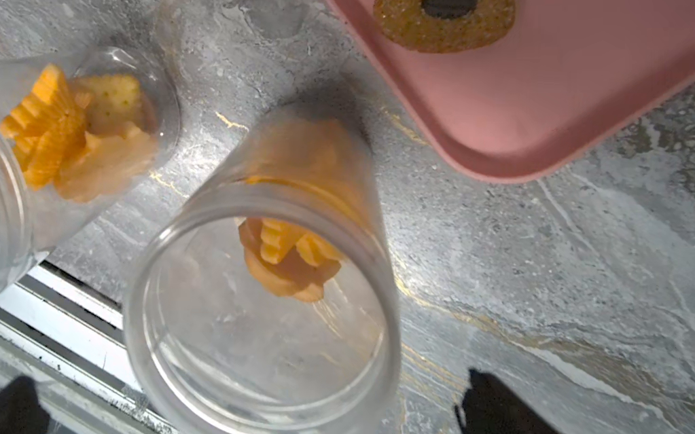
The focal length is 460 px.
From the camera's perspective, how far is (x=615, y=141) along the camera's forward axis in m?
0.21

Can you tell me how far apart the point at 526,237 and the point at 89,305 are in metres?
0.23

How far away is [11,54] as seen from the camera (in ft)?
0.65

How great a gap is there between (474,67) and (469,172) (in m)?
0.04

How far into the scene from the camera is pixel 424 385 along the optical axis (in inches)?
10.17

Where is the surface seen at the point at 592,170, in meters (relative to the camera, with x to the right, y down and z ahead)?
(0.101, -0.021, 0.218)

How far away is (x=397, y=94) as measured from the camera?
19.3 cm

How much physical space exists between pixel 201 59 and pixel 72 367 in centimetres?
19.1

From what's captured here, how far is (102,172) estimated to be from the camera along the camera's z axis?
6.76 inches

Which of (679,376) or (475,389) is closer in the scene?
(475,389)

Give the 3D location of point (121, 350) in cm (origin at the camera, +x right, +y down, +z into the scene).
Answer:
(-13.1, 7.2, 25.6)

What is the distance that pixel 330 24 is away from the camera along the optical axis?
7.71 inches

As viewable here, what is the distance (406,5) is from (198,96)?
0.10 meters

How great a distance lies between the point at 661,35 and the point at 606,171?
0.05 metres

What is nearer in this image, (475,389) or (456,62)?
(475,389)

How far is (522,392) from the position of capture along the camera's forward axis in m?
0.26

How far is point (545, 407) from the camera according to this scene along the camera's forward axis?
26.0 cm

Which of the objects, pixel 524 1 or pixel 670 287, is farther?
pixel 670 287

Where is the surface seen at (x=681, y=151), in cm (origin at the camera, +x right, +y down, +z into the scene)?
(13.2, -2.8, 21.5)

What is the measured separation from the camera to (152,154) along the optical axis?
0.19m

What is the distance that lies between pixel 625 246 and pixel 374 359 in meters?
0.16

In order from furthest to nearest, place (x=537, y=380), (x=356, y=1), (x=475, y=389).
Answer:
(x=537, y=380), (x=356, y=1), (x=475, y=389)

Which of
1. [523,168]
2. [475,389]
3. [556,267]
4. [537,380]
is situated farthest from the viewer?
[537,380]
